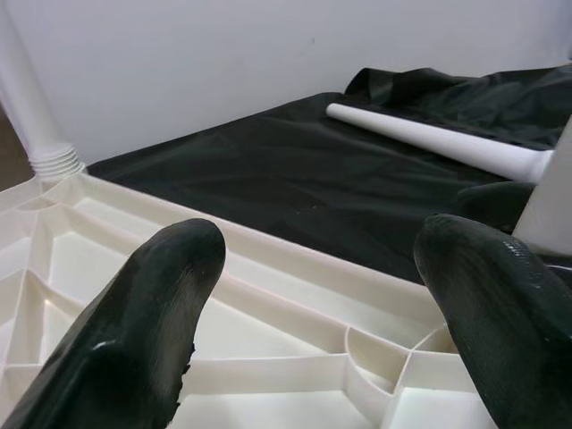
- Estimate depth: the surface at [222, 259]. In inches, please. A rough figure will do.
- 4 inches
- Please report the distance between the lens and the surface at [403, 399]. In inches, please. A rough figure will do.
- 7 inches
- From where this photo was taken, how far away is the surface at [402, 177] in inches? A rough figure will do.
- 17 inches
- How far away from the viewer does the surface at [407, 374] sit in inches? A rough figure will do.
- 7 inches
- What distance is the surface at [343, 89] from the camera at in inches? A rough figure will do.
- 29 inches
